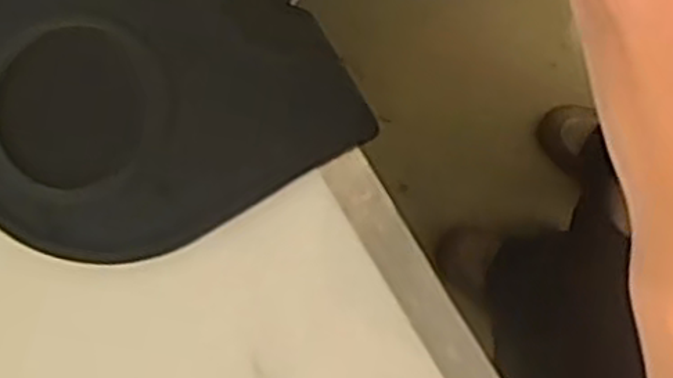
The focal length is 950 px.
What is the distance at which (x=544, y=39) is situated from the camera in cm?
116.6

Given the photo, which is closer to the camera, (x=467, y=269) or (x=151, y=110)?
(x=151, y=110)

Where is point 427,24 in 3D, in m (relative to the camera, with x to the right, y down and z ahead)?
(0.112, -0.204, 1.155)

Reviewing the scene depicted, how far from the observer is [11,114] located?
0.351 m

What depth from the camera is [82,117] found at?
349mm

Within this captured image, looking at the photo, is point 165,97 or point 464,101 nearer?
point 165,97

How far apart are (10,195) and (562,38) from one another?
3.056 feet

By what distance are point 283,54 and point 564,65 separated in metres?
0.863

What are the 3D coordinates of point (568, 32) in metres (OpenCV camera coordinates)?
(0.292, -0.196, 1.168)

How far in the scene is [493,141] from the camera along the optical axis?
3.743ft

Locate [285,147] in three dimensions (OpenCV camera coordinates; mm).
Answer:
(-19, -15, 351)

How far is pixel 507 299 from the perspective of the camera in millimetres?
1075

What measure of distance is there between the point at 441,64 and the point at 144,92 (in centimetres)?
83.8

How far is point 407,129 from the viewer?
44.93 inches

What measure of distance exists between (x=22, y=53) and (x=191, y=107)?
0.066 metres

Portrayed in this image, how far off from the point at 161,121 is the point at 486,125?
2.739ft

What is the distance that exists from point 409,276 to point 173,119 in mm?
104

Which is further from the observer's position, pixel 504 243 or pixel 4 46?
pixel 504 243

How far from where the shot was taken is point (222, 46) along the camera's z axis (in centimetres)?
35.1

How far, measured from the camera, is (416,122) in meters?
1.144

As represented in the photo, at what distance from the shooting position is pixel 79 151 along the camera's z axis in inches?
13.71
